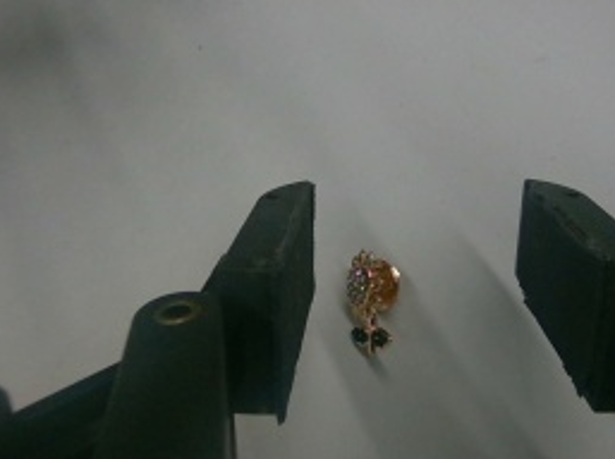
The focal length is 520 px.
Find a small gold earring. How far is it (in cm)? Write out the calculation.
Location: (372, 300)
Opposite edges: (373, 254), (373, 352)
Size in pixels = 352 - 254 = 98 px
Actual size ≈ 2.1 cm
Distance from the camera = focal length × actual size / size in pixels = 520 × 2.1 / 98 = 11.1 cm
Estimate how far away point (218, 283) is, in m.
0.067
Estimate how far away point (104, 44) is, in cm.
17.6
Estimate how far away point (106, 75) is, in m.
0.168
